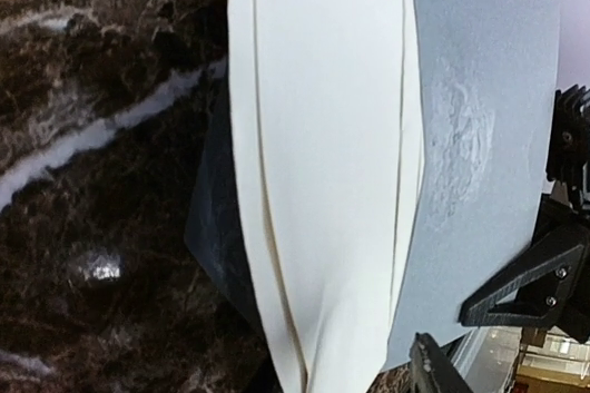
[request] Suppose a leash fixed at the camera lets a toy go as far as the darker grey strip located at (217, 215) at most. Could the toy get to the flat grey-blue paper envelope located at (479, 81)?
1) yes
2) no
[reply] 2) no
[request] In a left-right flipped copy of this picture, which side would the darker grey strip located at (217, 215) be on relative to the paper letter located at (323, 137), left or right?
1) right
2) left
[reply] 1) right
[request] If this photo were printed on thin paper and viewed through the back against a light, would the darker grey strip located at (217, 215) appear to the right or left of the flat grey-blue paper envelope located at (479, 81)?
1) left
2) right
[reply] 2) right
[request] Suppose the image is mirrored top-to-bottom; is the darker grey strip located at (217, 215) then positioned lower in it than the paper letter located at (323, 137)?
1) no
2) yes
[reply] 1) no
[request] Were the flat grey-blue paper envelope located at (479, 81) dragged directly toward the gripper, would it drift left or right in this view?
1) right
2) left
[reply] 2) left
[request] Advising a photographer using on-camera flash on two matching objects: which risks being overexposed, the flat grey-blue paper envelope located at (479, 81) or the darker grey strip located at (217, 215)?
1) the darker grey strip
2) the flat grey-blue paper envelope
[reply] 1) the darker grey strip
